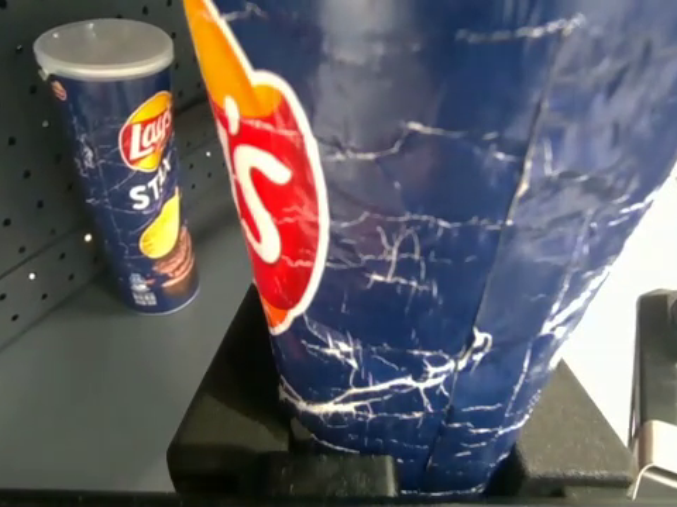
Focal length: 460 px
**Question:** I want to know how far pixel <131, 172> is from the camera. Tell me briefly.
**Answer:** 11 in or so.

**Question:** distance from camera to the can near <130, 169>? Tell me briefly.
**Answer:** Its depth is about 11 in.

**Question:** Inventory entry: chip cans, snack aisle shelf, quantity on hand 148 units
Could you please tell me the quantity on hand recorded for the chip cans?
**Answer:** 148 units

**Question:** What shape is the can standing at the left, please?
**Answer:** A tall cylinder

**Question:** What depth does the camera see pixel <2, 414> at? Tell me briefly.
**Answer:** About 11 in from the camera.

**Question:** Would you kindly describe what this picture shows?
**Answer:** A worn, creased dark blue container with a red and orange logo is seen very close up at a black gripper, while a Lay's Stax can stands on a grey shelf beside a perforated panel.

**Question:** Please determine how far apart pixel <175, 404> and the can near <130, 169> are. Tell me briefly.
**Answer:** 6 in

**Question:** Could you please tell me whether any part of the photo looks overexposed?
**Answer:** Yes, the area at the right edge is washed out to bright white.

